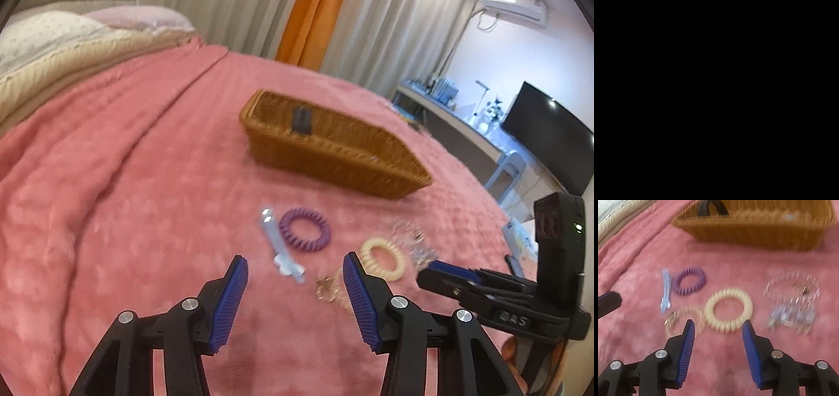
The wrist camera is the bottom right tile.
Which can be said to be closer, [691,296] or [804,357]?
[804,357]

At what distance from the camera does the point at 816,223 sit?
140 millimetres

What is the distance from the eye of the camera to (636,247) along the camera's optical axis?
0.366 m

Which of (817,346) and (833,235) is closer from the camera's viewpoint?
(817,346)

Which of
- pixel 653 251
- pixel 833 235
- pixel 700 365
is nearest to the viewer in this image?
pixel 700 365

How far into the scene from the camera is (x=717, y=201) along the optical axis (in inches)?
10.18

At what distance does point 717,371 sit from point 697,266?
0.550ft

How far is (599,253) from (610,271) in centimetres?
16.0

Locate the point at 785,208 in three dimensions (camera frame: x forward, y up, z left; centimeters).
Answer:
(27.3, 19.2, -14.6)

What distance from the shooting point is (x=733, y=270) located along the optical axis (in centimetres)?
21.9

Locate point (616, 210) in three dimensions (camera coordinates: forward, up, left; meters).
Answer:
(0.462, 0.351, 0.424)

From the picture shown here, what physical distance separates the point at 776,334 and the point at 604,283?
36.2cm

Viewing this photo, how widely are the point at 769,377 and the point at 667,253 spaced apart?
1.008 feet

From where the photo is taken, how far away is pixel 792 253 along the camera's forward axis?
7.98 inches

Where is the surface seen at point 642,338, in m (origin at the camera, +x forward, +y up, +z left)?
(0.189, -0.057, 0.103)

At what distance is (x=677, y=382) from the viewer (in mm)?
67

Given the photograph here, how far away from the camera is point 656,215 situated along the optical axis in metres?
0.509

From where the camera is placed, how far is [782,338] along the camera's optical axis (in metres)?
0.140

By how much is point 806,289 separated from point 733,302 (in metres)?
0.090

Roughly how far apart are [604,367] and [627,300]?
0.422 ft

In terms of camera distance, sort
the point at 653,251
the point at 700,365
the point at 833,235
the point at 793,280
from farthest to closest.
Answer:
the point at 653,251 → the point at 833,235 → the point at 793,280 → the point at 700,365

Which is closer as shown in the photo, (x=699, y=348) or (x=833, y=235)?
(x=699, y=348)

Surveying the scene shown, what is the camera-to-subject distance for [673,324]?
190 millimetres
